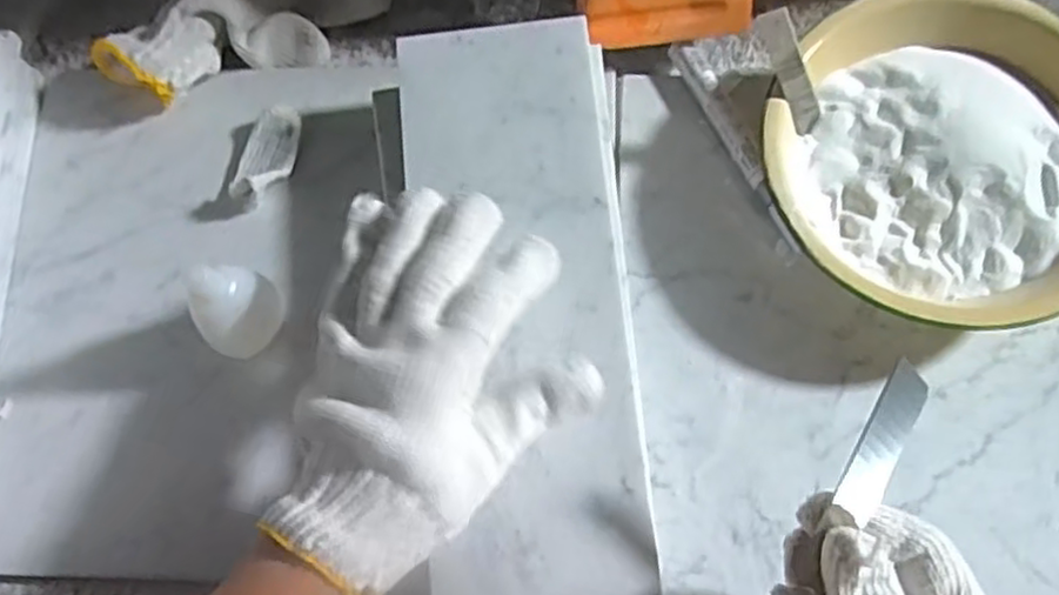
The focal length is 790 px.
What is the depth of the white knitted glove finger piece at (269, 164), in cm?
46.1
